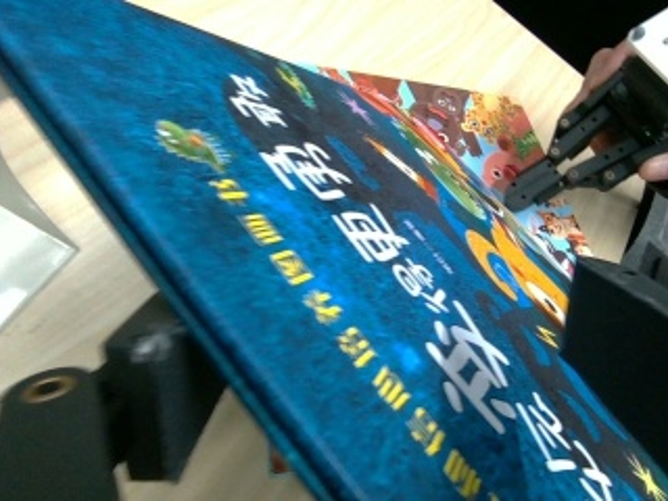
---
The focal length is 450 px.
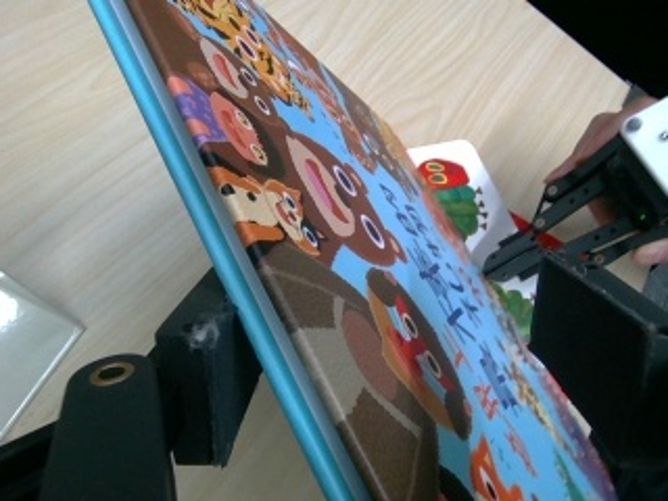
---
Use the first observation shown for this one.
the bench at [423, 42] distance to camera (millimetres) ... 446
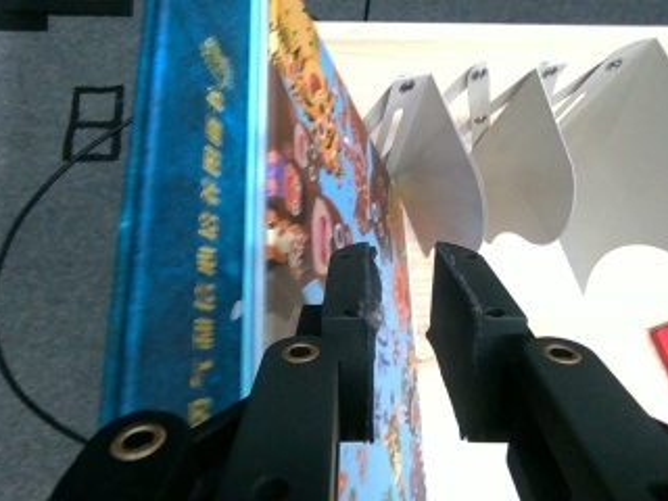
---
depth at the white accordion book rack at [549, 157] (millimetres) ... 271
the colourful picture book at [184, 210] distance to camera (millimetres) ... 124
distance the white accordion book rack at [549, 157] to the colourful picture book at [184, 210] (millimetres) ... 232
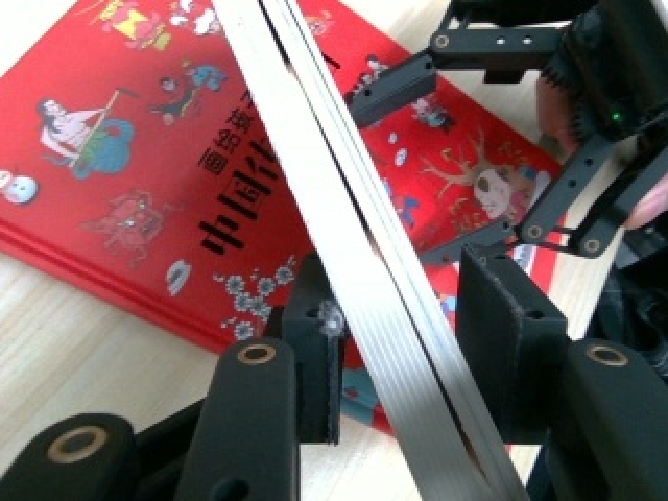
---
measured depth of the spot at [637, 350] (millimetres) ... 311
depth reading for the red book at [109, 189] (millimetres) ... 166
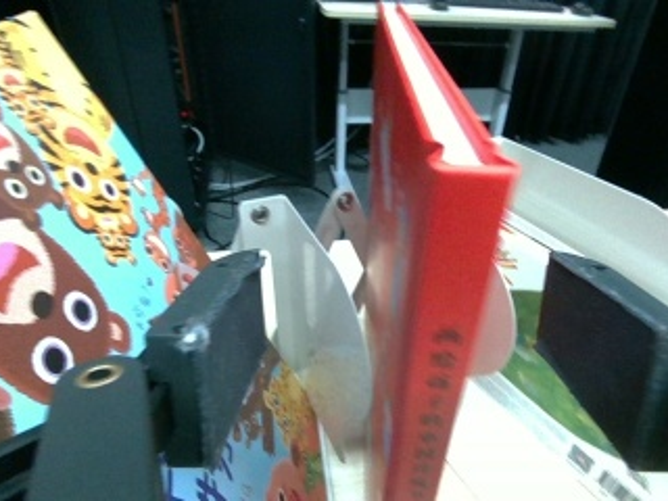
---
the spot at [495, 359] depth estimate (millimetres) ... 205
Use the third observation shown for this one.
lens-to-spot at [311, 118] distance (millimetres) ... 190
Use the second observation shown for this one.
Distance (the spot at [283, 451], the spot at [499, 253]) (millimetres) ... 178
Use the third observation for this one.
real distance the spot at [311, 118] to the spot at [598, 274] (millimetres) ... 333
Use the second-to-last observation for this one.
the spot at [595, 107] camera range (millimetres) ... 168
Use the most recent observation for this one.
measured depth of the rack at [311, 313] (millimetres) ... 266
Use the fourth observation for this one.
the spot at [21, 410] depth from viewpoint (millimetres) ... 150
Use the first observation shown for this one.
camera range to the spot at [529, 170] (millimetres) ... 308
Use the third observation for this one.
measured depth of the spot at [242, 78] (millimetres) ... 148
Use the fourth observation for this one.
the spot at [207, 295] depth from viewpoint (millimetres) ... 169
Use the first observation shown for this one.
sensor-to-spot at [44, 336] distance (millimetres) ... 229
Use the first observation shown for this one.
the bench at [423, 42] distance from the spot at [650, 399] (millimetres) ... 443
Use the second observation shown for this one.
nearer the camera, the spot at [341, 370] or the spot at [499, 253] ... spot at [341, 370]
